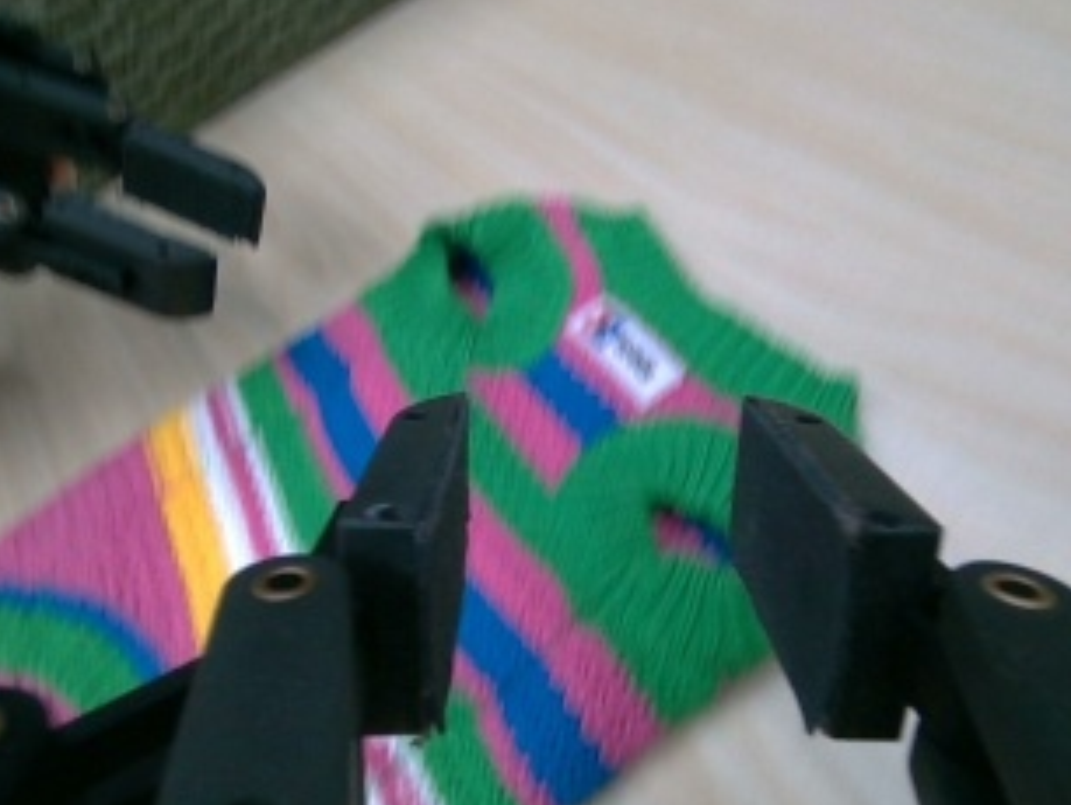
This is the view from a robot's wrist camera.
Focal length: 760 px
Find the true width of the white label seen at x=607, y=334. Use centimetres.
~1.7 cm
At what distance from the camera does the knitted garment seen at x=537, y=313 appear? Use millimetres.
~224 mm
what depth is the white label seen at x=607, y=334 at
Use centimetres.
~21.4 cm
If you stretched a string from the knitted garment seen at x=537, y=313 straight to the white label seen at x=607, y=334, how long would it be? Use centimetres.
~2.3 cm
